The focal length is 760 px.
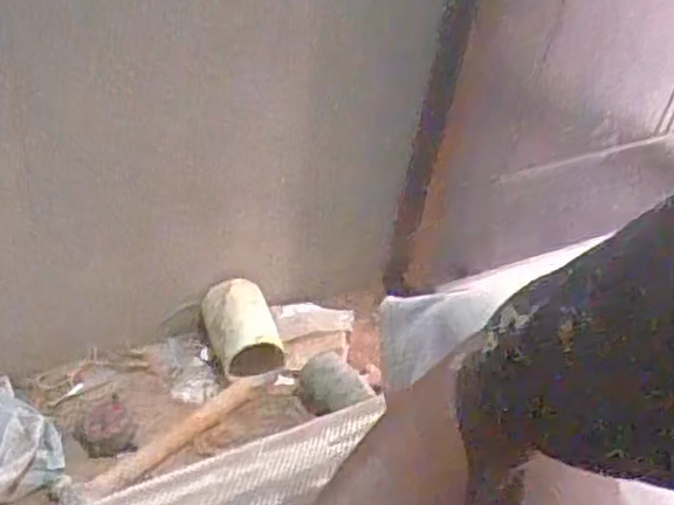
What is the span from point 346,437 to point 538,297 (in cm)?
55.7

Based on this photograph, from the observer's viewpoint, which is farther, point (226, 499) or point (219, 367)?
point (219, 367)

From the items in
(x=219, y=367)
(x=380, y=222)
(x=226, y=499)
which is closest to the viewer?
(x=226, y=499)

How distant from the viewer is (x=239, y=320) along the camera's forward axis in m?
1.055

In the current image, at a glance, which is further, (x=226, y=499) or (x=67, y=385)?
(x=67, y=385)

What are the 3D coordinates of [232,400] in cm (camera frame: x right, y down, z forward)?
(-14.4, 20.4, 102.3)

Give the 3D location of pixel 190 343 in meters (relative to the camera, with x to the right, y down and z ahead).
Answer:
(-0.218, 0.135, 1.104)

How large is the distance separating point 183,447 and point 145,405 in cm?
8.1

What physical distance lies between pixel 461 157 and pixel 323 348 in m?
0.334

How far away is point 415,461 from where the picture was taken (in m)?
0.416

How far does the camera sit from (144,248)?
1.050 metres

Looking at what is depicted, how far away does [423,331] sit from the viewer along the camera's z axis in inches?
22.83

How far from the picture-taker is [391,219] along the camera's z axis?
1.180m

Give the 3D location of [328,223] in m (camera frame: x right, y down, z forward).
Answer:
(-0.015, -0.041, 1.141)

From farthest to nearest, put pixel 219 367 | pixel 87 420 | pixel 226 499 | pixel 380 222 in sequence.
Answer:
pixel 380 222
pixel 219 367
pixel 87 420
pixel 226 499

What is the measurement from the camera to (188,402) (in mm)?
1009

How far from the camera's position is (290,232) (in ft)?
3.692

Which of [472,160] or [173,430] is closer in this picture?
[173,430]

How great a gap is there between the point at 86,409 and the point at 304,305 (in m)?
0.381

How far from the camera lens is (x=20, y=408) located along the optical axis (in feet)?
3.051

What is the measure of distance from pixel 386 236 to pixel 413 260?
0.278ft

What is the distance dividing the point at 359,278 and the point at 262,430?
37.3 cm

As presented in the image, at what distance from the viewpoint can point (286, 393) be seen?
3.459 ft
